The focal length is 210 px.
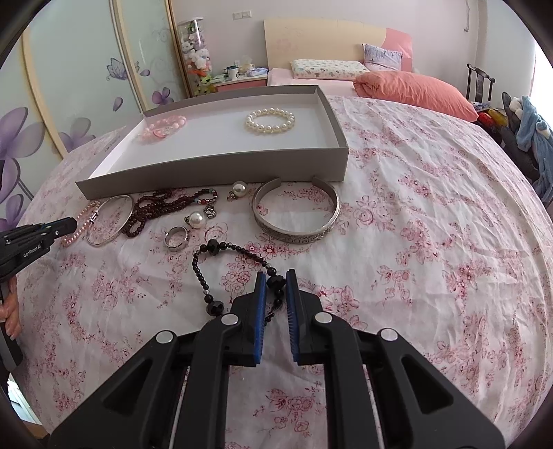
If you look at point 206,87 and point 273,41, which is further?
point 206,87

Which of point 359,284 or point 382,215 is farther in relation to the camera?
point 382,215

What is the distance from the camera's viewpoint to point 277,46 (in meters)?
1.467

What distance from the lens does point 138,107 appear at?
1.151 m

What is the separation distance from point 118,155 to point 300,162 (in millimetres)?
301

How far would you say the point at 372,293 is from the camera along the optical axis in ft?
0.385

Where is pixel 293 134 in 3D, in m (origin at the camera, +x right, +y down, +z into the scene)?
(0.021, -0.106, 0.237)

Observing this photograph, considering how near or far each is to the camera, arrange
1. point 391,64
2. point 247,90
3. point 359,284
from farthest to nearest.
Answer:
point 391,64, point 247,90, point 359,284

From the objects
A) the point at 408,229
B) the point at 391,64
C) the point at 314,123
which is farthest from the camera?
the point at 391,64

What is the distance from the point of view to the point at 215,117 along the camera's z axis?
0.293m

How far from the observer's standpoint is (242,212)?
0.552ft

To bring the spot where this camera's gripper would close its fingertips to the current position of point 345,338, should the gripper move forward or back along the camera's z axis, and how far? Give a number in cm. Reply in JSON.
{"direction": "back", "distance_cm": 6.6}

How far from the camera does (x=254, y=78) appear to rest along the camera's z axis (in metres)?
1.511

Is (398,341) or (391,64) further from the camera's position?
(391,64)

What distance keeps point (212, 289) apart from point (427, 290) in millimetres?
143

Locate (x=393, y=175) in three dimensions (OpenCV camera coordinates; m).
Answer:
(0.115, -0.047, 0.182)

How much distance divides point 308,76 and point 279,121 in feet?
4.966

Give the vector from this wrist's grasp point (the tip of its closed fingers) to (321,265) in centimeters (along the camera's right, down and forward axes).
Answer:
(2.8, -1.0, 0.5)

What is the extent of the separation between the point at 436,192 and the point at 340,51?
6.902 ft

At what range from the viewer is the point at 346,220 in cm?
15.5

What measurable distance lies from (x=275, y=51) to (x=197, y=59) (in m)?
0.732

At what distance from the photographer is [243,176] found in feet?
0.586

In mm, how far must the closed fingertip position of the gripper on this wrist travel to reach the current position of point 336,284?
36

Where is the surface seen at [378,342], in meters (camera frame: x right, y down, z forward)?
(0.036, 0.042, 0.060)

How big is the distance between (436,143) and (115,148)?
0.488m

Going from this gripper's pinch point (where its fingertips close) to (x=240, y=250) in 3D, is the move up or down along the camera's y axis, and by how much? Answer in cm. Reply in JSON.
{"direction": "up", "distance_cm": 1.8}

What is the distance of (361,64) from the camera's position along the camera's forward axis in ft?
4.606
